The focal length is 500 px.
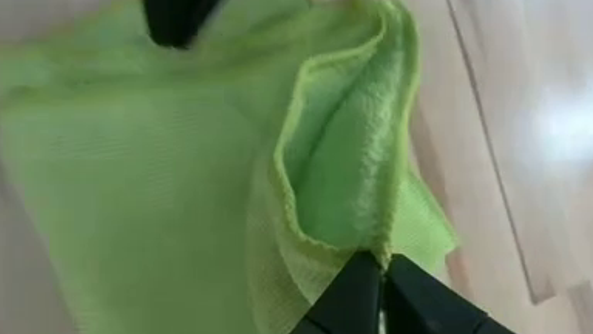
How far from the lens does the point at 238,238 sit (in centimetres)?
19.4

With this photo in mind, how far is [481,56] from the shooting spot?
25.7 cm

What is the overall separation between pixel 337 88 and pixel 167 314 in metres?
0.10

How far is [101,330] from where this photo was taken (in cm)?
17.9

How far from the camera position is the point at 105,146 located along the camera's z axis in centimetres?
18.8

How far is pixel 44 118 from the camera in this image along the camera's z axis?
18.2cm

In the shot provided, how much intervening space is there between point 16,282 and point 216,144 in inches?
3.28

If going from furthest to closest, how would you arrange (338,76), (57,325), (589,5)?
(589,5) → (57,325) → (338,76)

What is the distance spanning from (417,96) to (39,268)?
0.17 meters

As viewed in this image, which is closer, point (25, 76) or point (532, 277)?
point (25, 76)

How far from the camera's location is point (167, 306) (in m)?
0.18

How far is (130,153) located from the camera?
190 millimetres

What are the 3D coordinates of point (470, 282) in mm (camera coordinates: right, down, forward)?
(83, 55, 233)

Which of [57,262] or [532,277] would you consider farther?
[532,277]

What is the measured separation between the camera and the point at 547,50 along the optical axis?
27.3cm

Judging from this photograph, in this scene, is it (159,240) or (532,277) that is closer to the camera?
(159,240)

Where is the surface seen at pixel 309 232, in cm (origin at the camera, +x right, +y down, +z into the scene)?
(0.4, 1.8, 13.8)

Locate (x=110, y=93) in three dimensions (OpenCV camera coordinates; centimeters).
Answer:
(-6.7, -2.6, 19.0)

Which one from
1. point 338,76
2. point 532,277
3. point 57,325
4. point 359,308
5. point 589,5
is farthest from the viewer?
point 589,5

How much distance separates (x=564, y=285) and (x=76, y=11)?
259 millimetres

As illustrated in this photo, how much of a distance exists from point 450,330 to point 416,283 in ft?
0.06

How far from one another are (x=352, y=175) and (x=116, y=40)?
0.11m

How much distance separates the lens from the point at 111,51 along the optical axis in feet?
0.64
